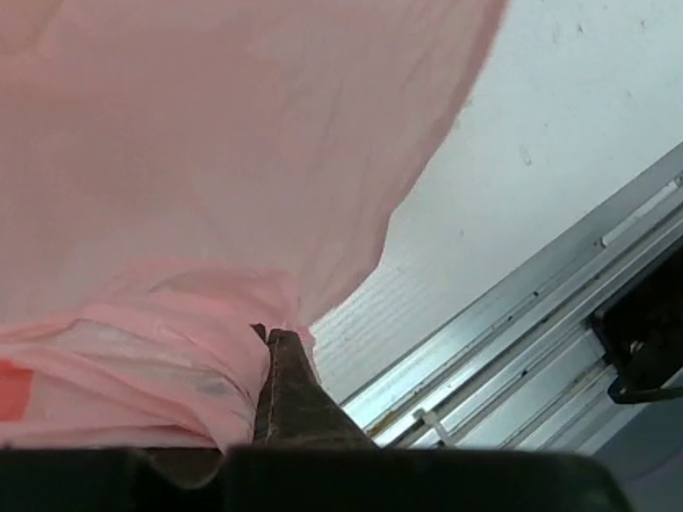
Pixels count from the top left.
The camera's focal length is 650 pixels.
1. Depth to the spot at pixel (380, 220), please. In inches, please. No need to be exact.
Approximately 15 in
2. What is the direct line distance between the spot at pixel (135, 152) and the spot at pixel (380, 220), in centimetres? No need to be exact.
Approximately 15 cm
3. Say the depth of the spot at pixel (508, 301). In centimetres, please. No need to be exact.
Approximately 42 cm
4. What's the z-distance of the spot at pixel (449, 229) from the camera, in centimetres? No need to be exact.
Approximately 40 cm
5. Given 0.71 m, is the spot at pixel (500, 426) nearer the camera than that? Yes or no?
Yes
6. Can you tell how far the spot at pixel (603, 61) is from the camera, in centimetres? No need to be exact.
Approximately 44 cm
